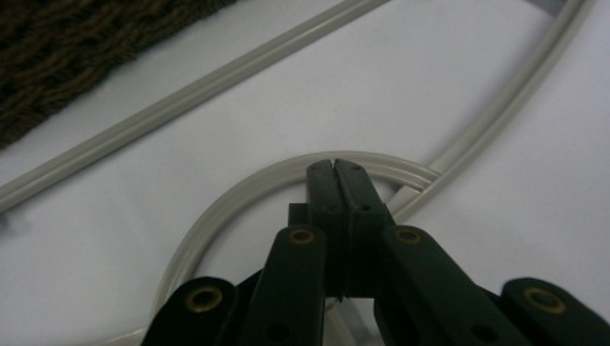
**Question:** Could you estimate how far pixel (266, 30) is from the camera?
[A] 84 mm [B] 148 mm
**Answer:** [B] 148 mm

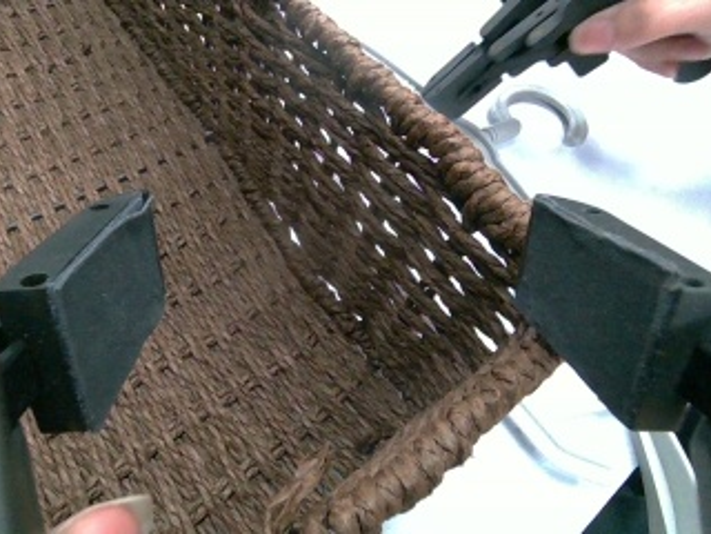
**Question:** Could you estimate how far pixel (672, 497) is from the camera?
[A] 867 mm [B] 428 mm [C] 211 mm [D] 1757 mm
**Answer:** [C] 211 mm

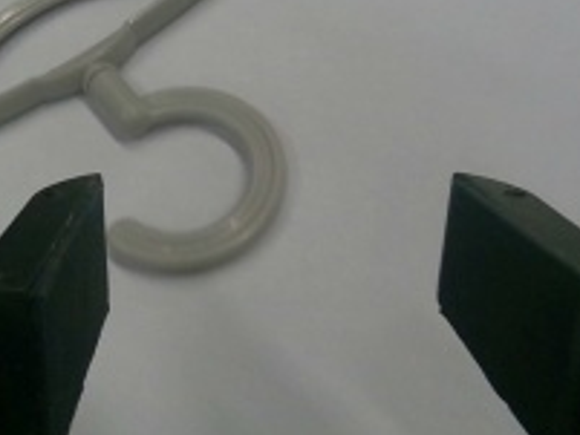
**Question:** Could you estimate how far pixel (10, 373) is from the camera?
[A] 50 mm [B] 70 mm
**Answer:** [B] 70 mm

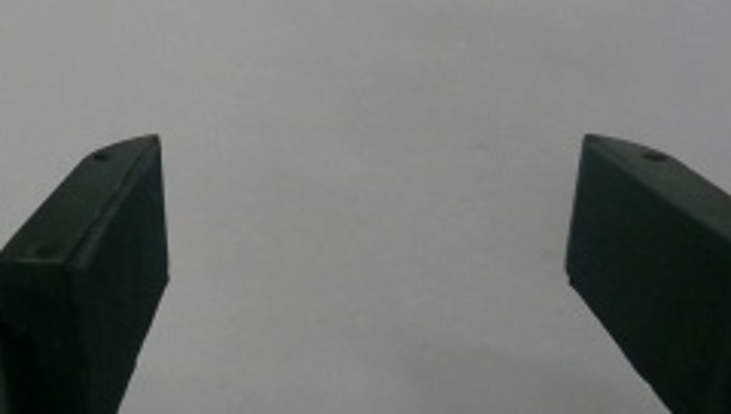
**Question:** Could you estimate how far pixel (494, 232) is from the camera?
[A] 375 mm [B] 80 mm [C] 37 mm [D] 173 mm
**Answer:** [D] 173 mm

